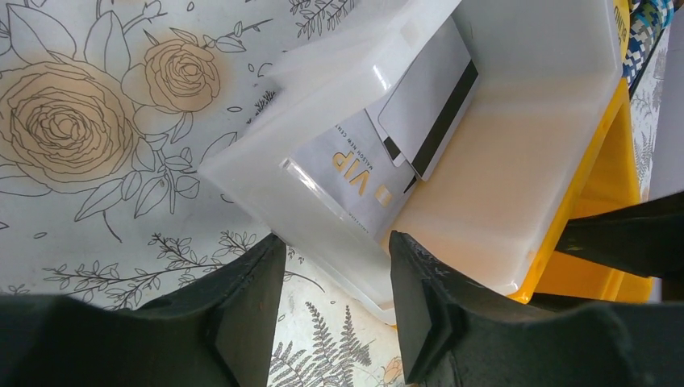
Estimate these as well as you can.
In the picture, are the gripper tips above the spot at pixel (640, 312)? Yes.
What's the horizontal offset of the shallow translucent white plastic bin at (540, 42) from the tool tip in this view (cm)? 10.9 centimetres right.
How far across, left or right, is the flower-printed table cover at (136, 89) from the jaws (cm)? 7.1 centimetres left.
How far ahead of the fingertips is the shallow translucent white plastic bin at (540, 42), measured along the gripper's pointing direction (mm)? About 104 millimetres.
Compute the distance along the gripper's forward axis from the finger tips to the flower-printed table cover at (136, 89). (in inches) About 1.0 inches.
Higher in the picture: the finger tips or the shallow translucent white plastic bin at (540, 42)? The shallow translucent white plastic bin at (540, 42).
